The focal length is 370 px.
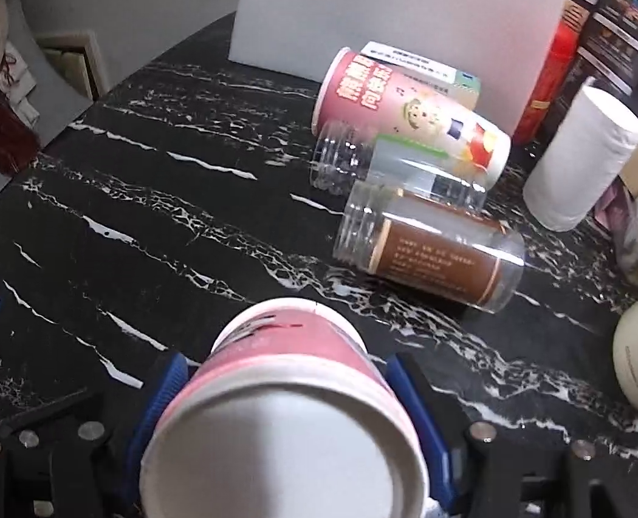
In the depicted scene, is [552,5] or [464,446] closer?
[464,446]

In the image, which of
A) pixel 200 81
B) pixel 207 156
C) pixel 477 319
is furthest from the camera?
pixel 200 81

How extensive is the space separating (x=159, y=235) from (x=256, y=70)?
269mm

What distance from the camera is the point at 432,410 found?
0.089 m

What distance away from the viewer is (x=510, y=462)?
66mm

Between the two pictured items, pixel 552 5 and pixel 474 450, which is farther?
pixel 552 5

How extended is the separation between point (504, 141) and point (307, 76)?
24.5cm

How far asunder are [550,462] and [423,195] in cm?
19.6

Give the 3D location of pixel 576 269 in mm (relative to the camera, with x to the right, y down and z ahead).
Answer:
(246, 10, 295)

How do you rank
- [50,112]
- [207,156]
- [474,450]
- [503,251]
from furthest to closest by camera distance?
1. [50,112]
2. [207,156]
3. [503,251]
4. [474,450]

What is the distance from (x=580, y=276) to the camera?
292mm

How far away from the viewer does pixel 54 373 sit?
19.6 centimetres

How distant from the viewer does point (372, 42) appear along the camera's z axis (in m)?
0.337

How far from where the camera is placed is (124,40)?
697 mm

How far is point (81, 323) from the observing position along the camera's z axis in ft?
0.718

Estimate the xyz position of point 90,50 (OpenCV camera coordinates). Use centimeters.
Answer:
(-59.3, -55.9, 74.0)

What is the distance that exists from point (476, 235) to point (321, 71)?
28.8 centimetres

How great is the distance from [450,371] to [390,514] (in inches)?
6.93

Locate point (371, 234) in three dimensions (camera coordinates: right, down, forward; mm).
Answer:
(31, -15, 219)

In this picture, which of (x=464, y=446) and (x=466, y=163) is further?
(x=466, y=163)

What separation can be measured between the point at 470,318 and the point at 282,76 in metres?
0.344

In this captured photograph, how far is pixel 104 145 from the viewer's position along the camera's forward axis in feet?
1.051

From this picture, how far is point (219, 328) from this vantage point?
0.761 ft
